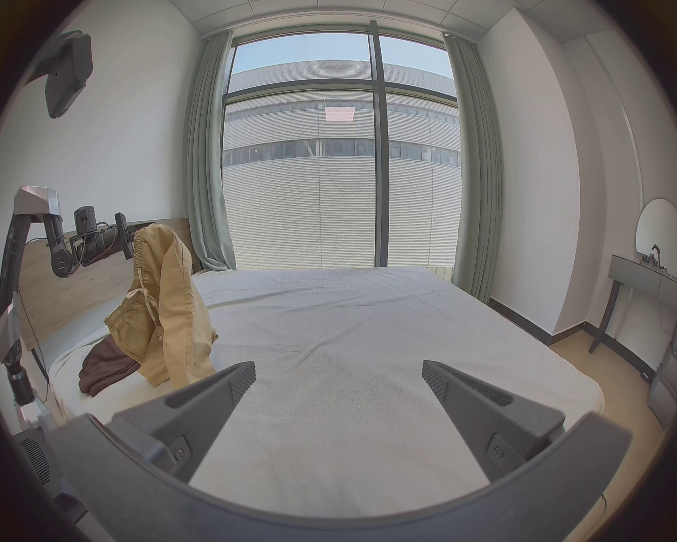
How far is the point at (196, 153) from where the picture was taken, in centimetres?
roughly 109.3 centimetres

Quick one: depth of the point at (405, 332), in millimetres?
roughly 600 millimetres

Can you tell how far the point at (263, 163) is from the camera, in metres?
roughly 1.348 metres

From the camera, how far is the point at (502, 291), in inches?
roughly 52.1 inches

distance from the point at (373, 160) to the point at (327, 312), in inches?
roughly 52.7 inches

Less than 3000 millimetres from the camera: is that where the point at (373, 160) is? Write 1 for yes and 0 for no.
1

